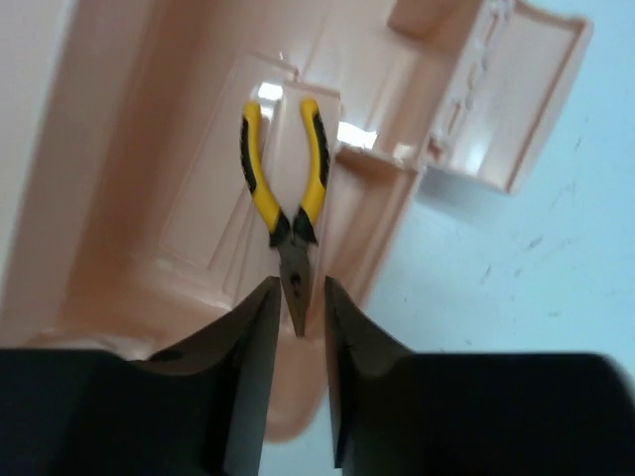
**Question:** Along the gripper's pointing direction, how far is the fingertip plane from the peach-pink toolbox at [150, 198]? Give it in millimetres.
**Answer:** 130 mm

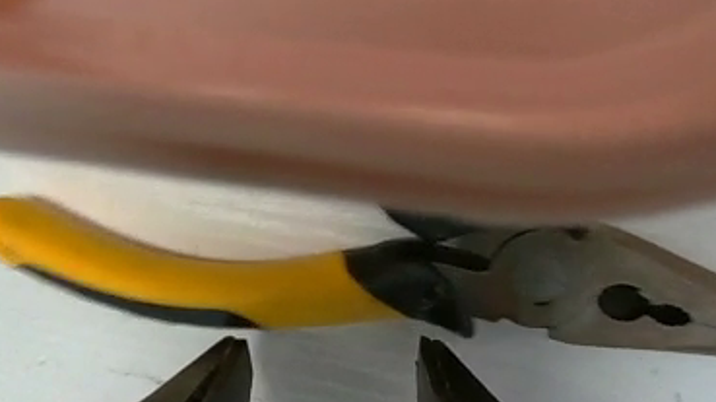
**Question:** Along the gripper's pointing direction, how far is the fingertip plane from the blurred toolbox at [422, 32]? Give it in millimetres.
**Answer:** 39 mm

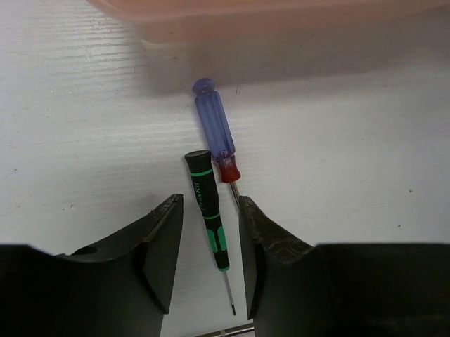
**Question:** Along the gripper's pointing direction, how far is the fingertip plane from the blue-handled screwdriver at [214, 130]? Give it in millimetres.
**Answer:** 60 mm

